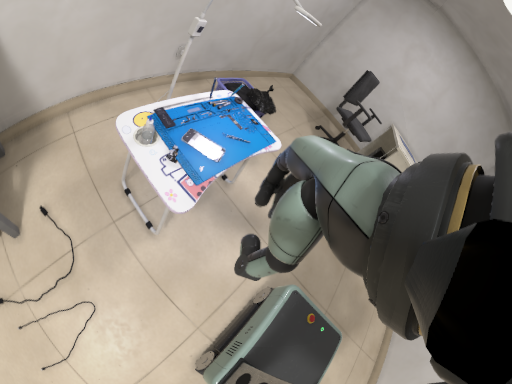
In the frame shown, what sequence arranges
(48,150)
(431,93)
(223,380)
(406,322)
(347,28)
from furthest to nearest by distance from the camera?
(347,28) > (431,93) > (48,150) > (223,380) > (406,322)

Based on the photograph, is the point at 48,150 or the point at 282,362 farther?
the point at 48,150

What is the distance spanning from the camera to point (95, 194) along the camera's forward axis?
2.338ft

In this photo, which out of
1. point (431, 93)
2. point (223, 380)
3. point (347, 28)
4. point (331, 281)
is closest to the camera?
point (223, 380)

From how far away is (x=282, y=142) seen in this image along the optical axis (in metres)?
1.694

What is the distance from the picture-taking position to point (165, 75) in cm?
118.7

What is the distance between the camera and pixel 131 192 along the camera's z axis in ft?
2.708

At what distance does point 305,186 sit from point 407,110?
2986 millimetres

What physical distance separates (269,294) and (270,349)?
0.268m

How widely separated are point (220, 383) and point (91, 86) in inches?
61.67

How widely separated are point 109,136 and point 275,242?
1.175m

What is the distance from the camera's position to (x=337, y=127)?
2724 mm

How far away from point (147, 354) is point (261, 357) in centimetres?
47.0

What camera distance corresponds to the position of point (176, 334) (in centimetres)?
64.1

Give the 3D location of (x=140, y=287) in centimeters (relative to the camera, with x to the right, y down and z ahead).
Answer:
(-48.5, 40.1, 66.4)

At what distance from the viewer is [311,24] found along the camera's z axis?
1.660 meters

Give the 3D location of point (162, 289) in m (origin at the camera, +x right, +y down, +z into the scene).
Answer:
(-0.401, 0.419, 0.712)

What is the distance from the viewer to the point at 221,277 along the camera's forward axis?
0.884 meters

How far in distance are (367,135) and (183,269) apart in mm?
2132

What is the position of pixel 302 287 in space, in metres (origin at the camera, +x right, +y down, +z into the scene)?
(0.287, 0.589, 1.099)

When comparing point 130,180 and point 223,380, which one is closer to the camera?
point 223,380

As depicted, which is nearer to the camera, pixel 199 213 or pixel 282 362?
pixel 282 362

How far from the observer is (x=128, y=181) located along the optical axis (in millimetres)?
838
